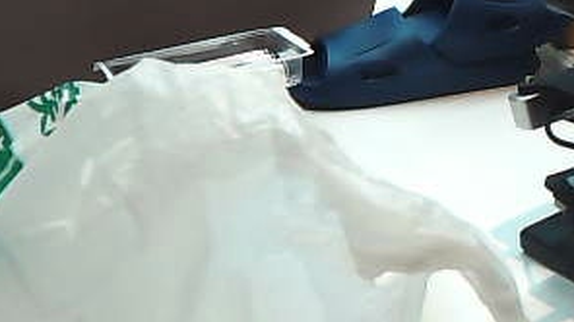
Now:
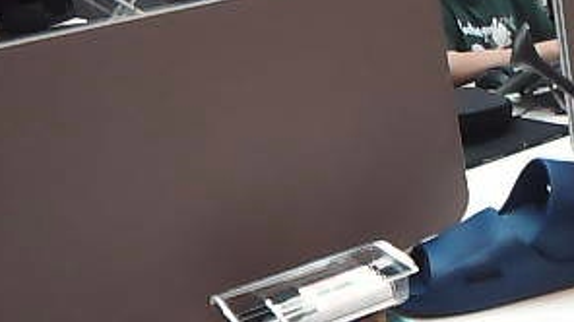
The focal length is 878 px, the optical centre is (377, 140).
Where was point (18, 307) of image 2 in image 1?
out of view
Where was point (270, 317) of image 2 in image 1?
hidden
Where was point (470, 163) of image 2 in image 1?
out of view
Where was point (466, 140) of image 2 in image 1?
out of view
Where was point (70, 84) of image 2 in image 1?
out of view
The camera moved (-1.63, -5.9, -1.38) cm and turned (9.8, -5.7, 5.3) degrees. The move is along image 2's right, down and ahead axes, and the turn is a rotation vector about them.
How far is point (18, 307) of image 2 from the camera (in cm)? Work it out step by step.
In image 1: out of view, so can't triangulate
Estimated depth ≈ 77.3 cm
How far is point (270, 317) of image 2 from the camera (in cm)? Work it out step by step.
In image 1: hidden, so can't triangulate
Estimated depth ≈ 77.8 cm
